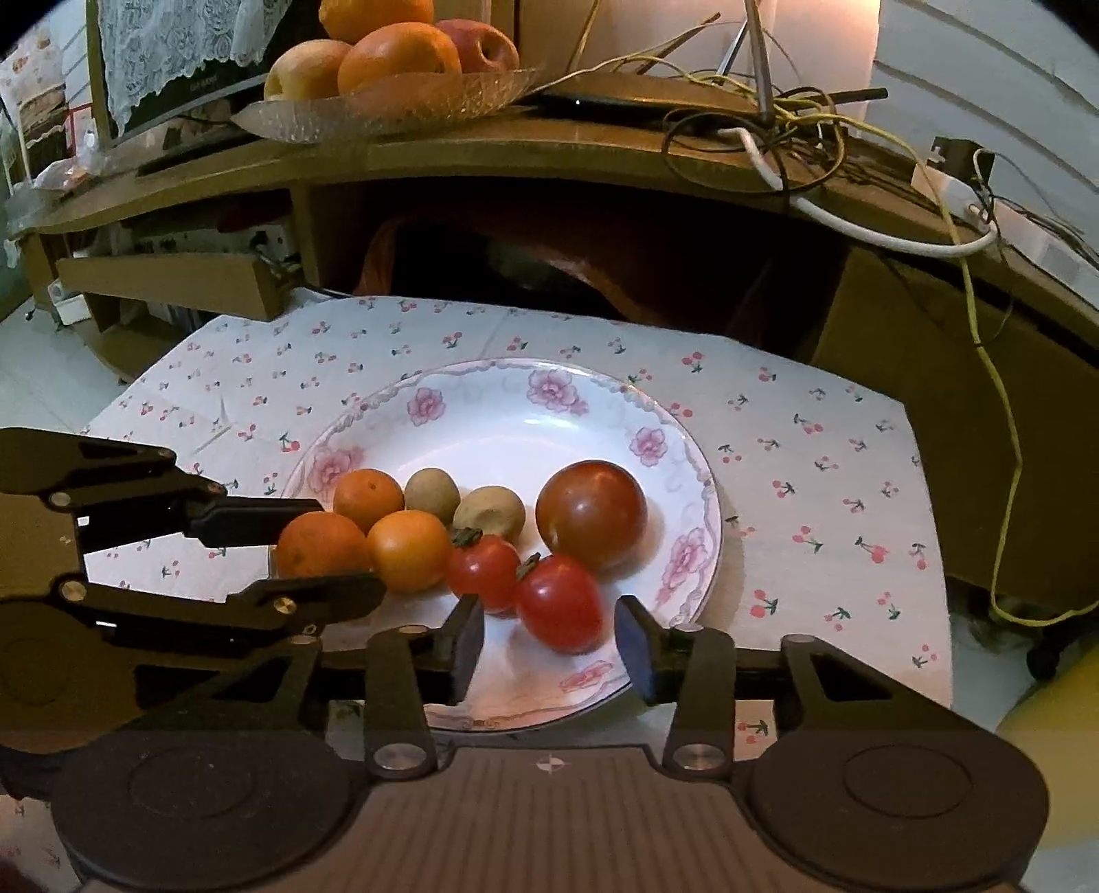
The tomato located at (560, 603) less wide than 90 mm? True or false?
true
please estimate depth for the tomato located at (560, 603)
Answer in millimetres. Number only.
165
